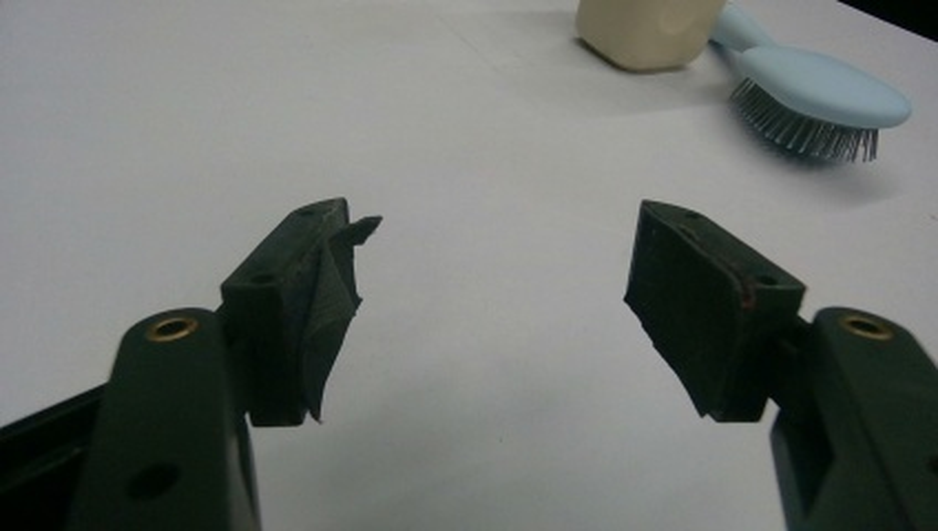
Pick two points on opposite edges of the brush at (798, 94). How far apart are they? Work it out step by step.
True span: about 6.4 cm
Endpoints: (775, 142), (820, 53)
Apparent span = sqrt((820 - 775)^2 + (142 - 53)^2) = 100 px
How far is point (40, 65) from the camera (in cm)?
25.0
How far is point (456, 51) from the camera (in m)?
0.34
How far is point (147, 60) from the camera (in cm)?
26.8
